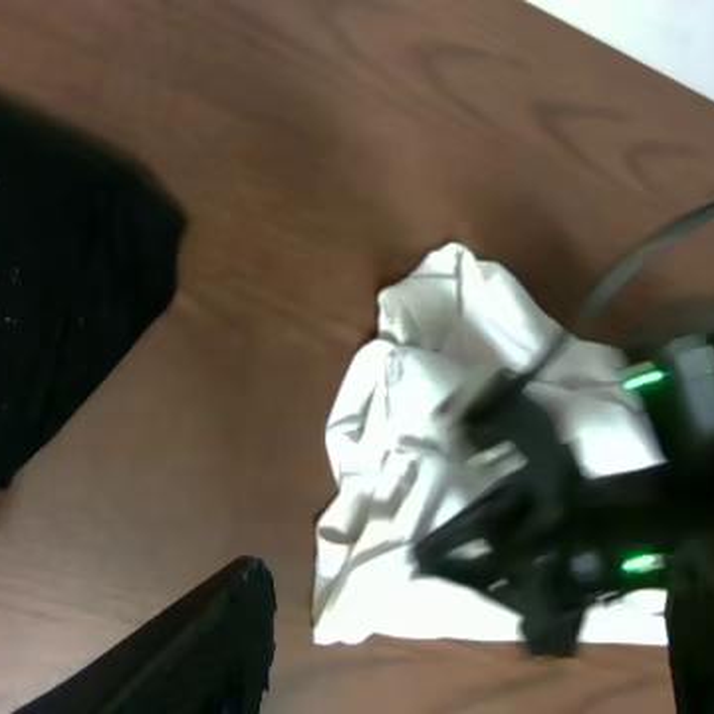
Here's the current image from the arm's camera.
Question: If you cut the picture in two and binned the half with the part of the black cloth seen at 0,235, which half, left or right, did you bin?
Answer: left

Question: If the hand sits mid-frame, which side of it, right or left, has more room to spare because of the black cloth seen at 0,235?
Answer: right

